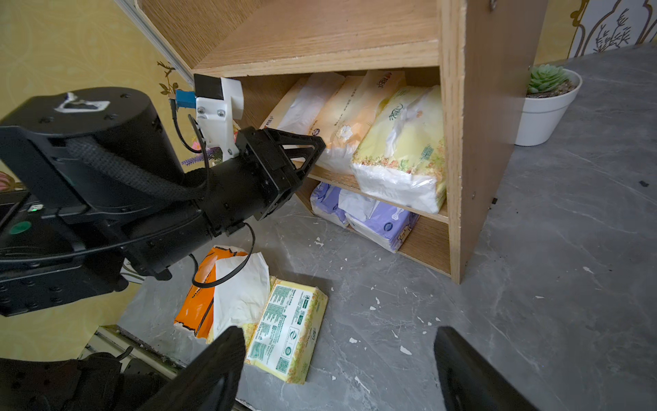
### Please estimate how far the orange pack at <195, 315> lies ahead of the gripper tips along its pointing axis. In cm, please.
21.4 cm.

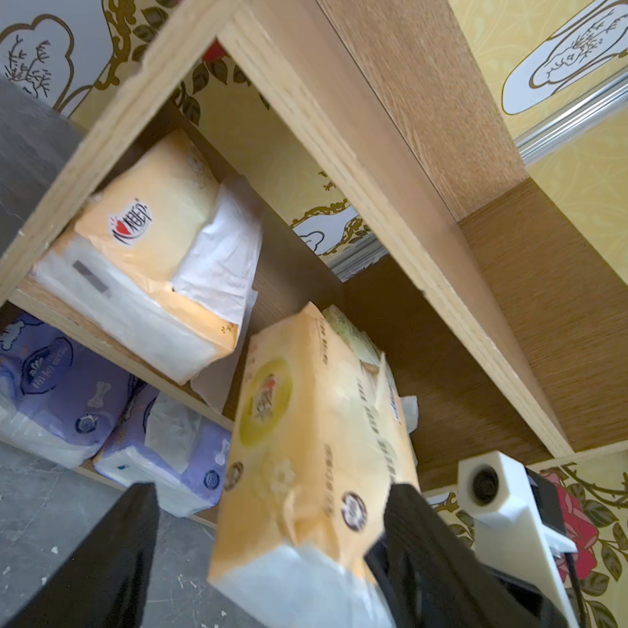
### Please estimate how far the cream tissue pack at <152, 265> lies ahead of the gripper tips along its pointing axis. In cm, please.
10.5 cm.

